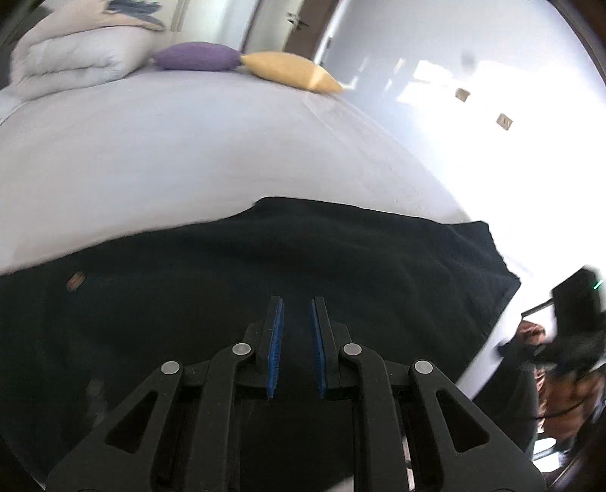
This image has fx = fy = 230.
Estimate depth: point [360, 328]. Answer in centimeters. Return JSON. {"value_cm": 21.1}
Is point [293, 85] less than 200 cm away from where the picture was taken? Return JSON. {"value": true}
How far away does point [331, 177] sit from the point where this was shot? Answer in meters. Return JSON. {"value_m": 0.404}
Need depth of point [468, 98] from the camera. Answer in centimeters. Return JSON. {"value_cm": 89.6}
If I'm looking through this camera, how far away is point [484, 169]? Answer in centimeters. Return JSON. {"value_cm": 91.5}
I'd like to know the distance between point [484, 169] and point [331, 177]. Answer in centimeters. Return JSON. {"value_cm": 112.7}
